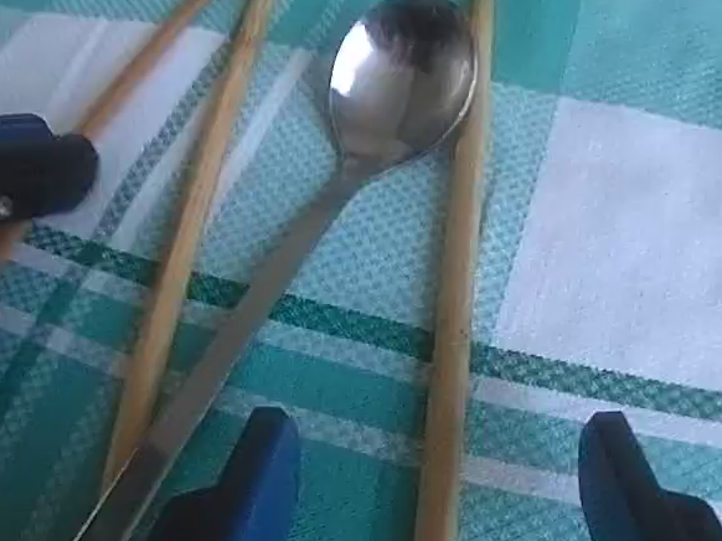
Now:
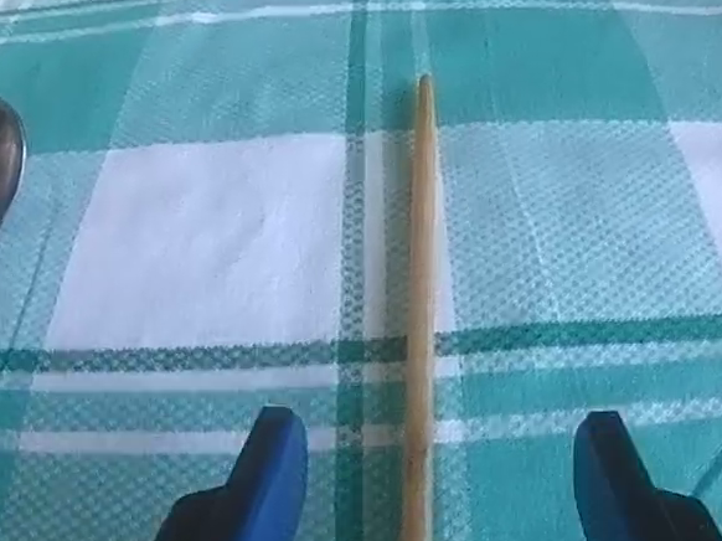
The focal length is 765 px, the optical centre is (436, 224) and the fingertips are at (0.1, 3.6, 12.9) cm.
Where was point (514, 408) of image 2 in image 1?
out of view
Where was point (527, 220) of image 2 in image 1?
out of view
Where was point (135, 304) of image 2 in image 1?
[618, 314]
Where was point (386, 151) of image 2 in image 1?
out of view
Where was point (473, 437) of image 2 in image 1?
out of view
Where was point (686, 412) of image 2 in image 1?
out of view
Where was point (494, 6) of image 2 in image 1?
out of view
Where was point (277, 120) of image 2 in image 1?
out of view
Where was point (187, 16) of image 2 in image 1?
out of view
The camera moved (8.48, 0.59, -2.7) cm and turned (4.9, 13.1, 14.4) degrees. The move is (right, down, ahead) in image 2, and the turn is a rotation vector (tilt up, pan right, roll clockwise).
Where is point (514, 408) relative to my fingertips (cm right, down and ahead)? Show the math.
Same point in image 1: out of view, so can't triangulate
Depth by eye ≈ 16.8 cm
Right of the camera = (x − centre x) × depth / focal length = (514 − 436) × 16.8 / 765 = 1.7 cm
Down from the camera = (y − centre y) × depth / focal length = (408 − 224) × 16.8 / 765 = 4.0 cm
From the fingertips = (right, down, depth) − fingertips = (1.7, 4.0, 16.8) − (0.1, 3.6, 12.9) = (1.6, 0.4, 3.9) cm
Is that point where the fingertips would close? no
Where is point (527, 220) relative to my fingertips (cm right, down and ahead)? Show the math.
Same point in image 1: out of view, so can't triangulate
Depth by eye ≈ 20.6 cm
Right of the camera = (x − centre x) × depth / focal length = (527 − 436) × 20.6 / 765 = 2.5 cm
Down from the camera = (y − centre y) × depth / focal length = (220 − 224) × 20.6 / 765 = -0.1 cm
From the fingertips = (right, down, depth) − fingertips = (2.5, -0.1, 20.6) − (0.1, 3.6, 12.9) = (2.4, -3.7, 7.7) cm
Is that point where the fingertips would close? no
